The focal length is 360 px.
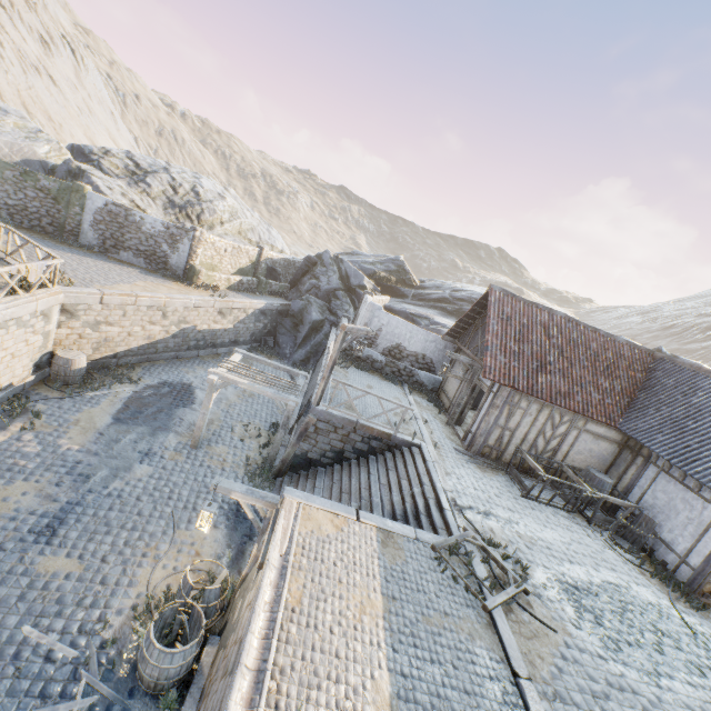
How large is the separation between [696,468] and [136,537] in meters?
15.3

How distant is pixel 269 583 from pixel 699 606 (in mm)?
11427

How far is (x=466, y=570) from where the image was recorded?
24.6 ft

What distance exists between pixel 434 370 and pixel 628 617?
1209cm

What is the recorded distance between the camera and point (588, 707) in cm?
563

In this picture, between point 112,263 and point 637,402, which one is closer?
point 637,402

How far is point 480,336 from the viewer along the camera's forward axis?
15.2 metres

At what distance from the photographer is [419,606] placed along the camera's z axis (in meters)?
6.23

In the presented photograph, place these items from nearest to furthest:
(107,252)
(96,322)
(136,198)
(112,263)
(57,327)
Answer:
(57,327) → (96,322) → (112,263) → (107,252) → (136,198)

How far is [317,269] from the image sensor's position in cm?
2769

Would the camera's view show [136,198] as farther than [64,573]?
Yes

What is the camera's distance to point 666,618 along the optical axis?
8492 mm

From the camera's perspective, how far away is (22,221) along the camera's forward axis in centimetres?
1908

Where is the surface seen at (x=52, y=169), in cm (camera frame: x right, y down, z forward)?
(-1864, -1146, 2189)

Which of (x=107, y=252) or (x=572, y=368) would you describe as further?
(x=107, y=252)

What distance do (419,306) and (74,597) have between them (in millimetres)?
28119

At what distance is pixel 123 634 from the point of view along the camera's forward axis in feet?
23.0

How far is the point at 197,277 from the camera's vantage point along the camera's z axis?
20.9 m

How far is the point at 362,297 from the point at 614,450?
16.3 m

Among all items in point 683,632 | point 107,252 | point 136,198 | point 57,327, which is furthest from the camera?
point 136,198

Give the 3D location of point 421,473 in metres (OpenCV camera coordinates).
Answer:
(2.02, 3.62, 10.87)

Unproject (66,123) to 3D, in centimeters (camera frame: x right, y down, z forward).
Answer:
(-3648, -2920, 4481)

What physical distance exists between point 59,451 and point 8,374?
3.43m
